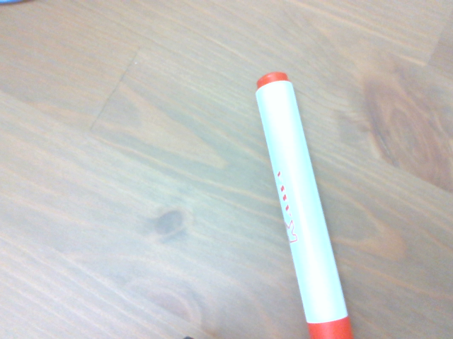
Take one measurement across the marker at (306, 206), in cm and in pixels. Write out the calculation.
Physical size ≈ 1.5 cm
Opposite edges: (283, 212), (320, 203)
Size in pixels = √((320 − 283)² + (212 − 203)²) = 38 px
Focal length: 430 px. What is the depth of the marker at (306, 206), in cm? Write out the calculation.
Depth = focal length × physical size / size in pixels = 430 × 1.5 / 38 = 17.0 cm
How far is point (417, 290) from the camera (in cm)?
16.9
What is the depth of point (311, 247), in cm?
15.9
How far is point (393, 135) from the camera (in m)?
0.183
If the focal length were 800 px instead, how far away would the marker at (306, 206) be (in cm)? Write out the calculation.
Depth = focal length × physical size / size in pixels = 800 × 1.5 / 38 = 31.6 cm
